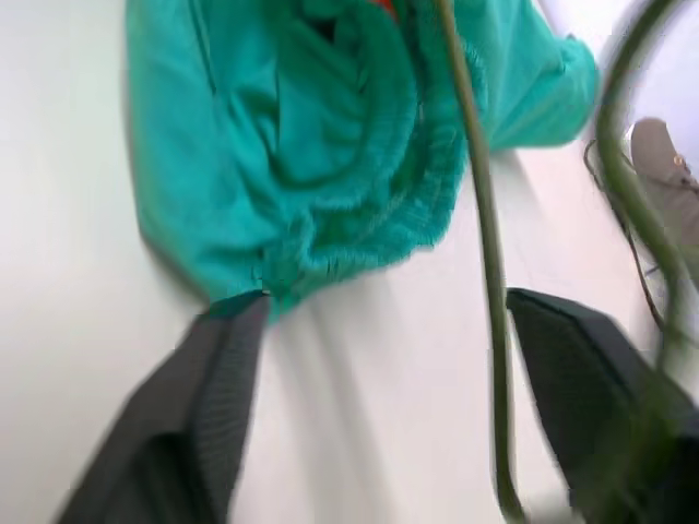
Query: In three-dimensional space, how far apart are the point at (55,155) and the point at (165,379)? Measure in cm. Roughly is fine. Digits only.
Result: 9
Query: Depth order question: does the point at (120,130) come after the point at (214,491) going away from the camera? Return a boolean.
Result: true
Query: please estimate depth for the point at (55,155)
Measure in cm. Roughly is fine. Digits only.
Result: 12
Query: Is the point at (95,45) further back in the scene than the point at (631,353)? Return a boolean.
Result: true
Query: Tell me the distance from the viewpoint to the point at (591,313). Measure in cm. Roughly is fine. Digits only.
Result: 8
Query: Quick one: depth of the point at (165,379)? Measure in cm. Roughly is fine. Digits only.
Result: 7
